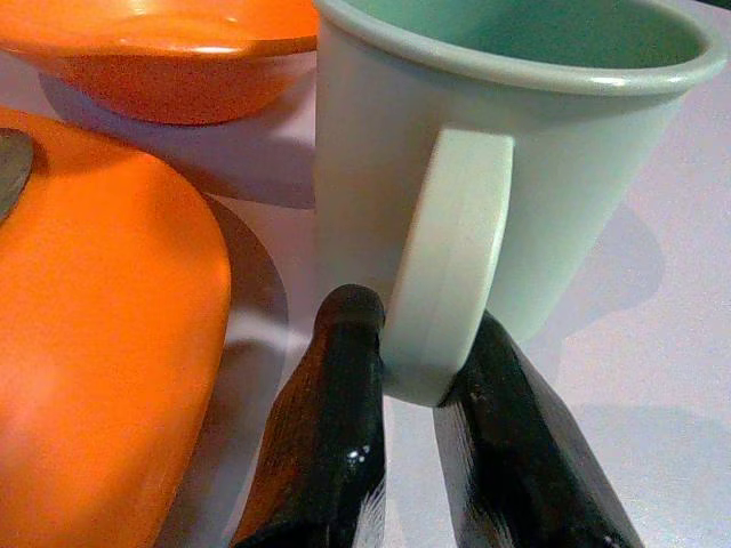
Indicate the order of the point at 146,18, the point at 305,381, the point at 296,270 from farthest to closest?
1. the point at 146,18
2. the point at 296,270
3. the point at 305,381

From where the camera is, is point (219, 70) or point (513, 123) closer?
point (513, 123)

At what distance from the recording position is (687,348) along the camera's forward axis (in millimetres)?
148

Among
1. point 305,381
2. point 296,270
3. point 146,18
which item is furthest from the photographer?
point 146,18

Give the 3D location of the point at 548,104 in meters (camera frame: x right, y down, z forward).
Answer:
(0.029, -0.026, 0.071)

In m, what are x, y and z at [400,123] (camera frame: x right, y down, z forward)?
(0.006, -0.026, 0.082)

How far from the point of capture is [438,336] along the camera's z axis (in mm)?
65

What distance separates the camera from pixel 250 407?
0.122m

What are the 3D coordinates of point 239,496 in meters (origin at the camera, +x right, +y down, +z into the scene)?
(-0.029, 0.053, 0.107)

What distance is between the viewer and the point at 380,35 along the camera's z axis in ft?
0.248

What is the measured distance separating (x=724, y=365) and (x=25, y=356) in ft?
0.662

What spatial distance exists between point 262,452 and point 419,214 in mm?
40

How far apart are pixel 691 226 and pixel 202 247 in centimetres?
18.9

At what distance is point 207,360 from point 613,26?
0.133 meters

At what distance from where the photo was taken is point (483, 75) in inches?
2.73

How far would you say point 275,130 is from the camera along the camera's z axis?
19.8cm

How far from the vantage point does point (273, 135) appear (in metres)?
0.196

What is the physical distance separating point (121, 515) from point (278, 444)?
5.6 centimetres

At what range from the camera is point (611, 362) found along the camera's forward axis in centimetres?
14.0

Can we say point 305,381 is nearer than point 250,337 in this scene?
Yes

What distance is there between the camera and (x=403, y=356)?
0.221 ft

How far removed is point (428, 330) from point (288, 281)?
90 mm
